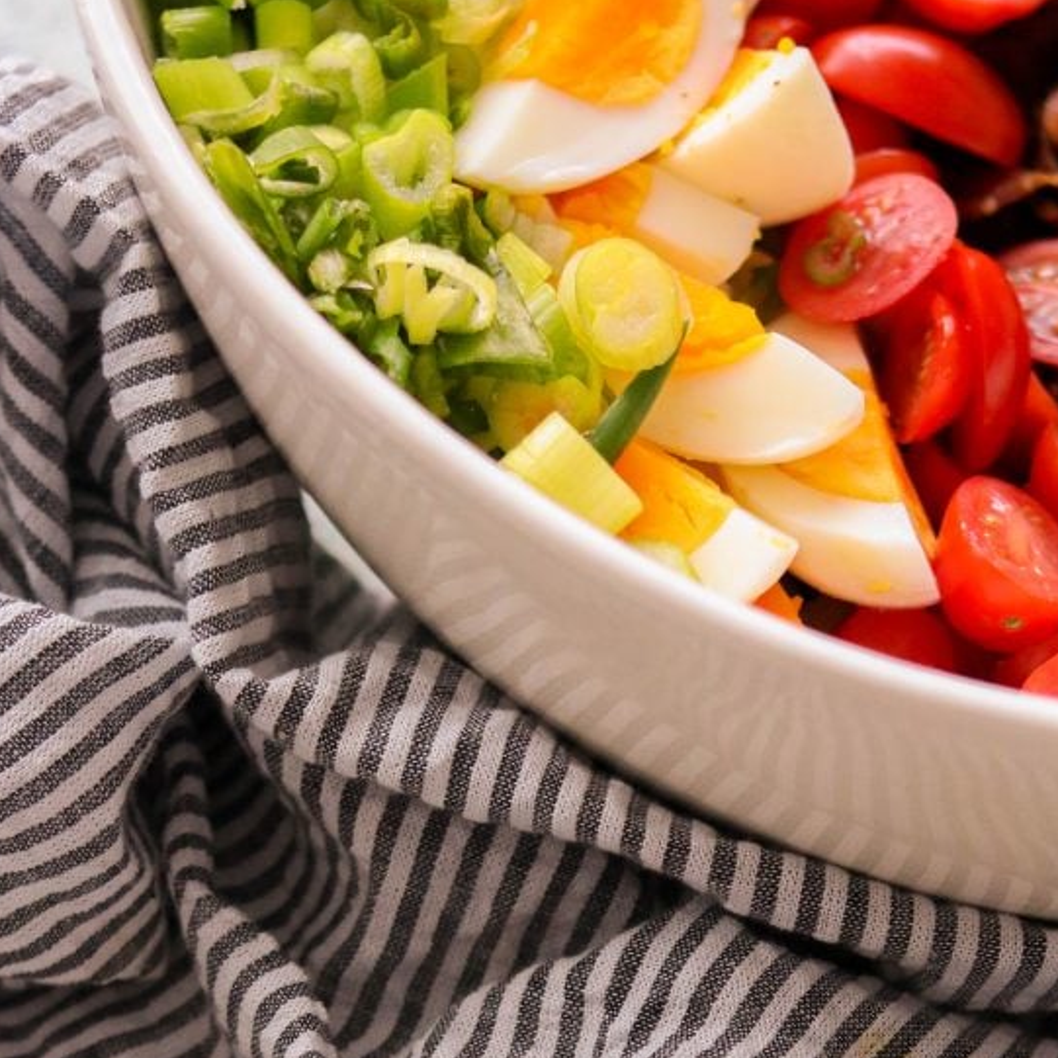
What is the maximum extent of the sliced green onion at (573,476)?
1.8 cm

